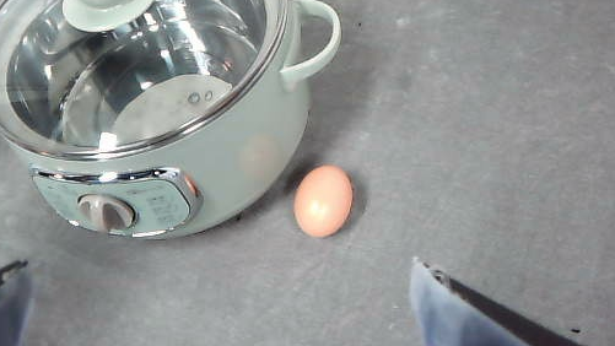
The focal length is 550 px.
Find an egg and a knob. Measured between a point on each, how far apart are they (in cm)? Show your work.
Egg: pixel (324, 195), depth ~ 41.2 cm
Knob: pixel (108, 214), depth ~ 37.7 cm
Difference in the image plane ~ 15.3 cm
Depth difference = 41.2 - 37.7 = 3.5 cm
Total distance = sqrt(difference in the image plane**2 + depth difference**2) = sqrt(15.3**2 + 3.5**2) = 15.7 cm
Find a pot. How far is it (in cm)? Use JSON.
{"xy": [139, 73], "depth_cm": 51.9}
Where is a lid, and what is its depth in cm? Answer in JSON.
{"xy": [141, 32], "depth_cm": 49.4}
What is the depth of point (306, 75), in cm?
38.3
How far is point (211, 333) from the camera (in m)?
0.411
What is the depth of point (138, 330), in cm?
42.4
